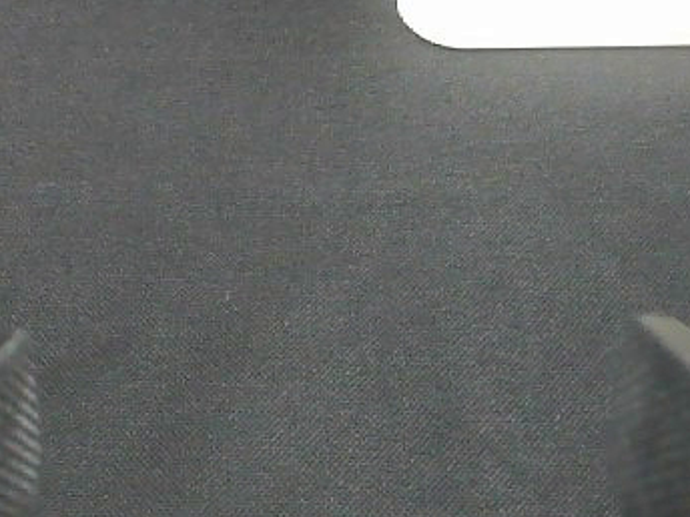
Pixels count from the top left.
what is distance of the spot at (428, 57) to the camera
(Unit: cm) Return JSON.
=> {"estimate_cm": 47.2}
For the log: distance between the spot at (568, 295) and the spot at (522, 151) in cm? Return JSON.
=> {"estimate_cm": 7.3}
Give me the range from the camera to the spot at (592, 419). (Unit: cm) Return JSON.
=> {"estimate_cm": 37.6}
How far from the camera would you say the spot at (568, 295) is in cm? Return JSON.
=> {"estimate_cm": 40.3}
